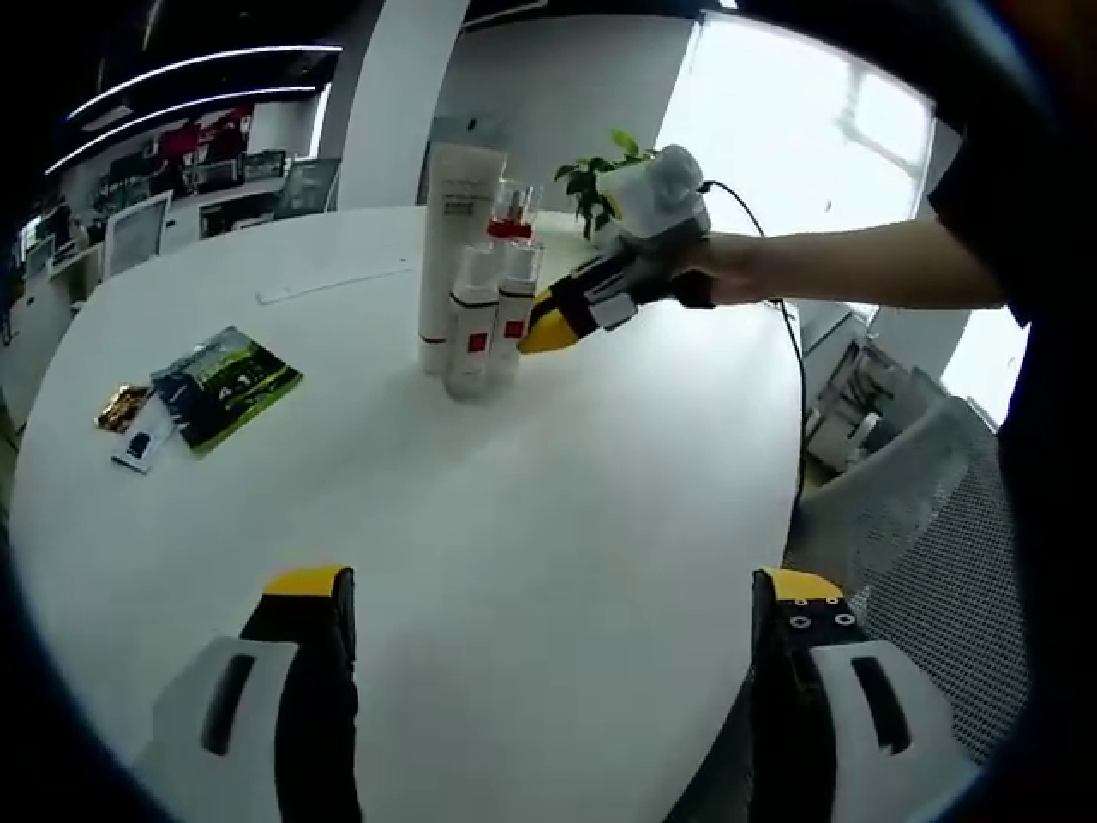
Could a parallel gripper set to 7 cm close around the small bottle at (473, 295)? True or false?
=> True
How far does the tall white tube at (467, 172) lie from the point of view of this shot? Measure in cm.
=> 20.5 cm
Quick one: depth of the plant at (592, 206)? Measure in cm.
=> 85.5 cm
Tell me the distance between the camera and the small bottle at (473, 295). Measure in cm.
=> 22.9 cm
